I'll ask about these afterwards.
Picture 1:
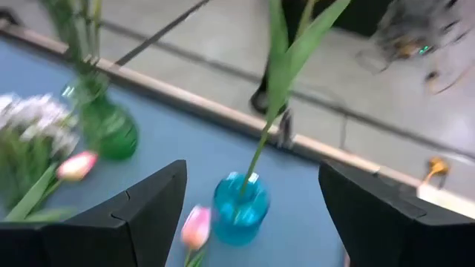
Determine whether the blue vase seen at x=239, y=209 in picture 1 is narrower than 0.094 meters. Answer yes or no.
yes
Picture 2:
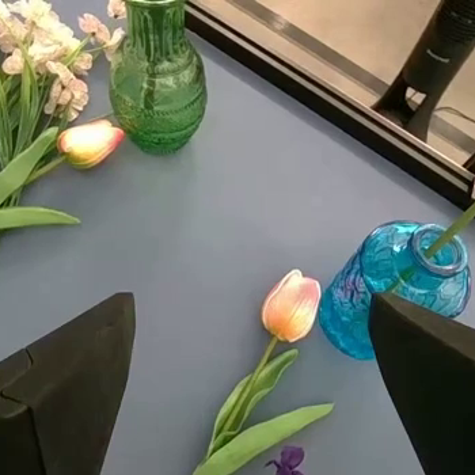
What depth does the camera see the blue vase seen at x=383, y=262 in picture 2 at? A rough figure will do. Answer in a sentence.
The camera is separated from the blue vase seen at x=383, y=262 in picture 2 by 0.24 meters.
